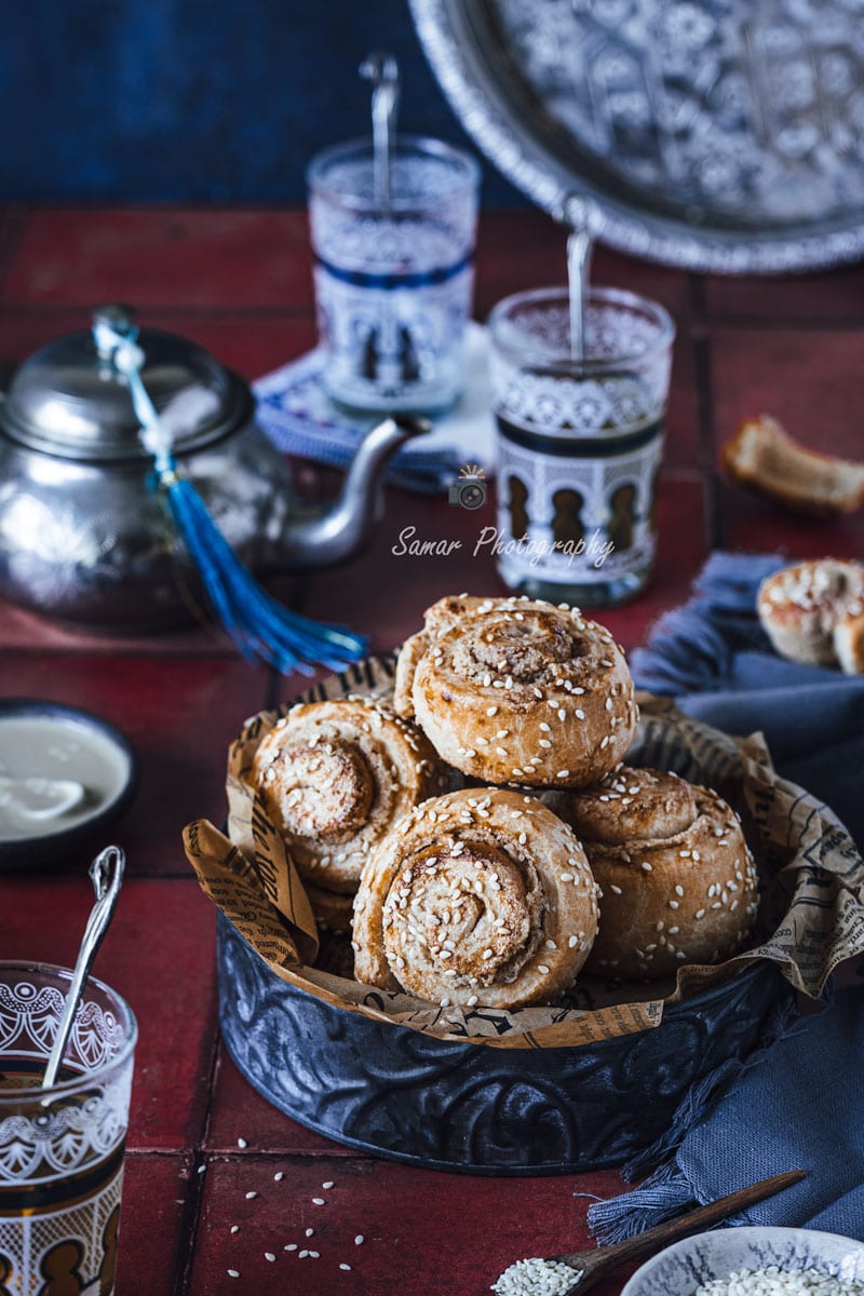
Of the embossed metal tin seen at 474,1081 and the glass of tea seen at 579,443, which lies nearer to the camera? Format: JSON
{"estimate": "embossed metal tin"}
What's the distance to the blue tassel seen at 215,551 from the camera position in cm? Format: JSON
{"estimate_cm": 106.3}
I want to know how far the sesame swirl bun seen at 475,902 is from the camera. I need it in cm. Format: JSON
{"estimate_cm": 76.8}
Between point 814,822 and point 525,103, which is further from where the shot was taken? Format: JSON
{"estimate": "point 525,103"}
